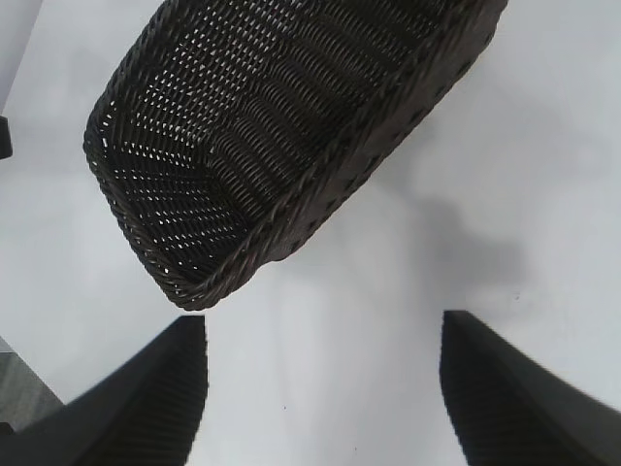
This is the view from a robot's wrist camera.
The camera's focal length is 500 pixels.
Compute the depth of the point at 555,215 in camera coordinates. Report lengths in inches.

11.7 inches.

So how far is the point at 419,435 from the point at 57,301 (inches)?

14.4 inches.

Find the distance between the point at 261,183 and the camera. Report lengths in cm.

37.3 centimetres.

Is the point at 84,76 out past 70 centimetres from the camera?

No.

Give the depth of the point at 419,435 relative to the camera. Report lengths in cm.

30.4 centimetres.

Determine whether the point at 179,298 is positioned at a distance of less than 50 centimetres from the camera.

Yes.

